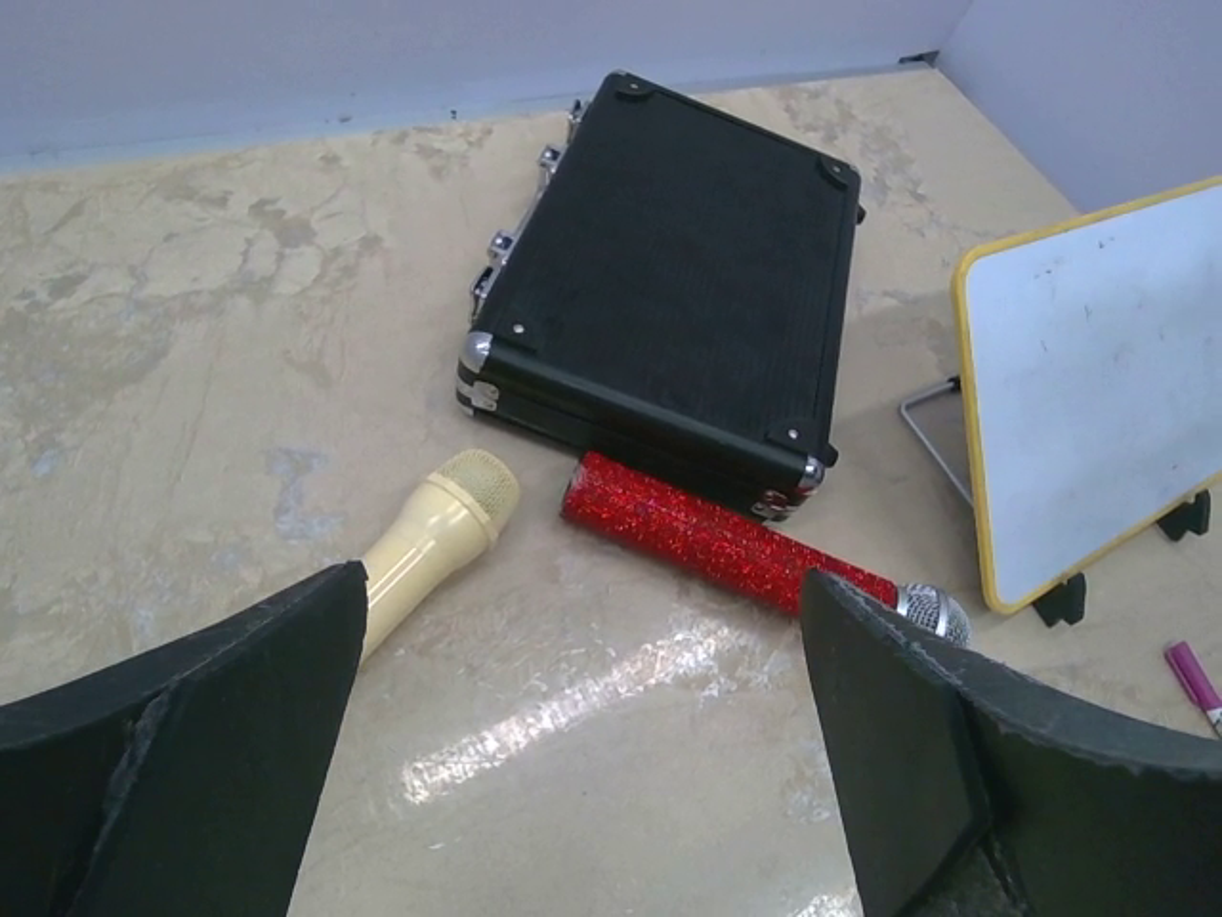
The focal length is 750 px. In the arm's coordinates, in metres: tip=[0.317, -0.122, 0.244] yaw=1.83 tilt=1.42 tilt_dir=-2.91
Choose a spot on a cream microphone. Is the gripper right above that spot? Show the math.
Cream microphone: pixel (455, 514)
Going straight down, the gripper lands at: (493, 789)
Offset right in the image ≈ -0.032 m
Offset up in the image ≈ 0.111 m
Image right, in the arm's axes = (cos(yaw), sin(yaw)) = (cos(1.83), sin(1.83)) = (-0.256, 0.967)
Image up, in the arm's axes = (-sin(yaw), cos(yaw)) = (-0.967, -0.256)
Move = offset right * image right + offset up * image up = -0.032 * (-0.256, 0.967) + 0.111 * (-0.967, -0.256) = (-0.099, -0.059) m
Target = tip + move = (0.317, -0.122) + (-0.099, -0.059) = (0.218, -0.181) m
Length of the move = sqrt((-0.099)^2 + (-0.059)^2) = 0.115 m
Lined up (within 0.02 m)? 0.115 >= 0.02, so no
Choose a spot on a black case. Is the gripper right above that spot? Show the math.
Black case: pixel (659, 310)
Going straight down, the gripper lands at: (493, 789)
Offset right in the image ≈ 0.067 m
Offset up in the image ≈ 0.247 m
Image right, in the arm's axes = (cos(yaw), sin(yaw)) = (cos(1.83), sin(1.83)) = (-0.256, 0.967)
Image up, in the arm's axes = (-sin(yaw), cos(yaw)) = (-0.967, -0.256)
Move = offset right * image right + offset up * image up = 0.067 * (-0.256, 0.967) + 0.247 * (-0.967, -0.256) = (-0.256, 0.002) m
Target = tip + move = (0.317, -0.122) + (-0.256, 0.002) = (0.061, -0.120) m
Length of the move = sqrt((-0.256)^2 + 0.002^2) = 0.256 m
Lined up (within 0.02 m)? 0.256 >= 0.02, so no
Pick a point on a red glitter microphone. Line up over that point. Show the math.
Red glitter microphone: pixel (617, 501)
Going straight down, the gripper lands at: (493, 789)
Offset right in the image ≈ 0.049 m
Offset up in the image ≈ 0.135 m
Image right, in the arm's axes = (cos(yaw), sin(yaw)) = (cos(1.83), sin(1.83)) = (-0.256, 0.967)
Image up, in the arm's axes = (-sin(yaw), cos(yaw)) = (-0.967, -0.256)
Move = offset right * image right + offset up * image up = 0.049 * (-0.256, 0.967) + 0.135 * (-0.967, -0.256) = (-0.143, 0.013) m
Target = tip + move = (0.317, -0.122) + (-0.143, 0.013) = (0.174, -0.109) m
Length of the move = sqrt((-0.143)^2 + 0.013^2) = 0.144 m
Lined up before moving (within 0.02 m)? 0.144 >= 0.02, so no
